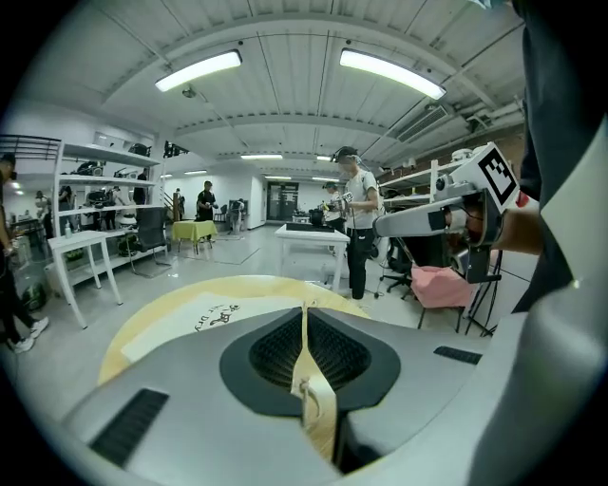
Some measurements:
Which of point (374, 287) and point (249, 115) is at the greater distance from the camera? point (249, 115)
point (352, 323) vs point (320, 257), which is further away point (320, 257)
which one is more distant point (199, 124) or point (424, 292) point (199, 124)
Please tell me the depth of point (384, 191) as seen from the camera. Measure in feet. Leave out the unit. 11.7
Measure how far point (424, 292) and point (249, 115) are from each other. Measure in feet. Leave out the unit. 12.9
